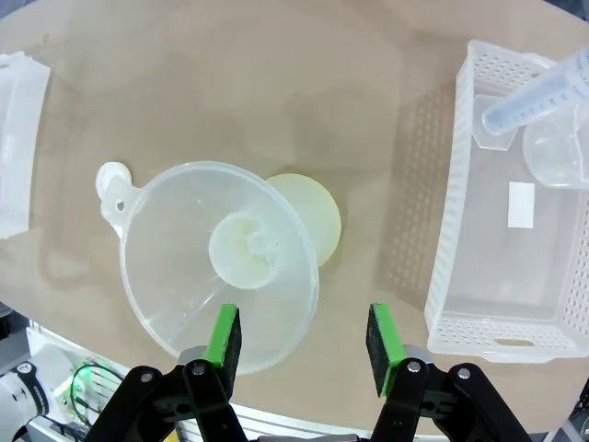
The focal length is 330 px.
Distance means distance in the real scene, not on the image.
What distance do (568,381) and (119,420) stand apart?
1.702ft

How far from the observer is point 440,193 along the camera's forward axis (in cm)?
32.9

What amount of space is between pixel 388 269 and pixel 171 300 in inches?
9.47

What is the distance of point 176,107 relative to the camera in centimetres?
35.9

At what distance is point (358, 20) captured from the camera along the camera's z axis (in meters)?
0.32

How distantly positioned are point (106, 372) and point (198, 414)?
0.69 metres

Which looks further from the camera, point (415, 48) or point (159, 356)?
point (159, 356)

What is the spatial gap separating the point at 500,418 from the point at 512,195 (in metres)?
0.32

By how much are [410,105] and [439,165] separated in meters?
0.07

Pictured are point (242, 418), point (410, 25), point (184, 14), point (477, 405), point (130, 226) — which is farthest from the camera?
point (242, 418)

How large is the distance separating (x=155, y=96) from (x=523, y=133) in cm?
43.3

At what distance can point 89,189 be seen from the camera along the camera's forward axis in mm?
391

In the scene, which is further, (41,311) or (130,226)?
(41,311)

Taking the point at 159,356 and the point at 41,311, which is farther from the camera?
the point at 41,311

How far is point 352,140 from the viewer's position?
0.34 meters

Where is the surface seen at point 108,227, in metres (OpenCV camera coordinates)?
(-0.249, 0.000, 0.392)

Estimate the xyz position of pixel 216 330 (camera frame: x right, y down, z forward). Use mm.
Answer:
(-31, 39, 121)

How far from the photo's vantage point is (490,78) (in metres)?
0.29

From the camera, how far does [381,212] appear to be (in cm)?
34.0

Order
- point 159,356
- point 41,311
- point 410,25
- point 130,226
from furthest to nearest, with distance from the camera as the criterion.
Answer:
point 41,311 > point 159,356 > point 410,25 > point 130,226

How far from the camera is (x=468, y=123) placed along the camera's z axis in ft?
0.84

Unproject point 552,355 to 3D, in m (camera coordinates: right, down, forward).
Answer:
(0.260, 0.130, 0.252)

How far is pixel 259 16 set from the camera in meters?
0.33
